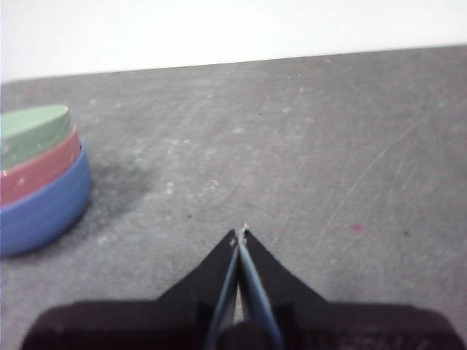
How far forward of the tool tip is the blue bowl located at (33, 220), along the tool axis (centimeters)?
about 12.8 cm
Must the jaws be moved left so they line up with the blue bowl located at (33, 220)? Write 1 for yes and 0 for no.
1
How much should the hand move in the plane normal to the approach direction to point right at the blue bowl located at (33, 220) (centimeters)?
left by 17.2 cm and down by 6.4 cm
